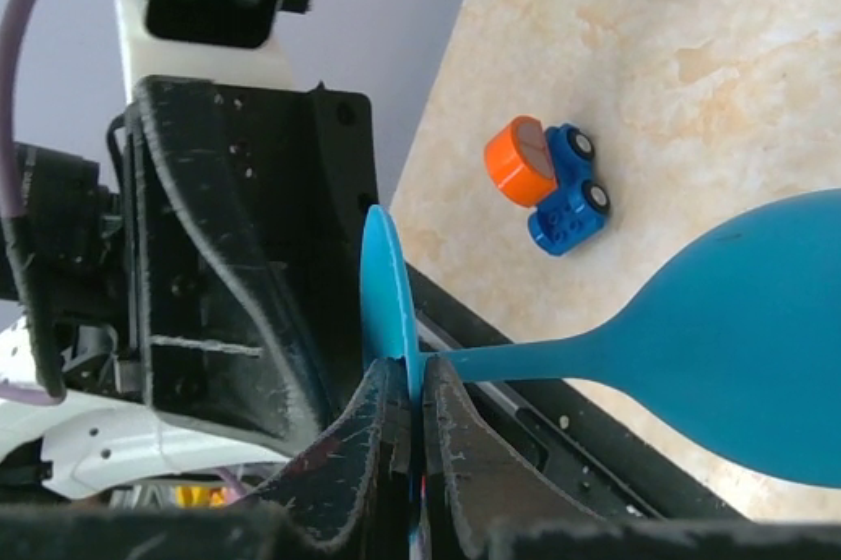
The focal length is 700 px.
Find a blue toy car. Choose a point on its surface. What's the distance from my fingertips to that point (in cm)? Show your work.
Where the fingertips would meet: pixel (416, 371), depth ≈ 14.9 cm
Blue toy car: pixel (538, 159), depth ≈ 50.9 cm
Forward = object depth − fingertip depth = 50.9 − 14.9 = 36.0 cm
Right of the fingertips ≈ 7.8 cm
Down from the fingertips ≈ -10.3 cm
Straight-line distance = √(forward² + right² + down²) = √(36.0² + 7.8² + (-10.3)²) = 38.2 cm
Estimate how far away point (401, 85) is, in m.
0.80
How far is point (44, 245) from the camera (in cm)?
25.7
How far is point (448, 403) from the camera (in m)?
0.11
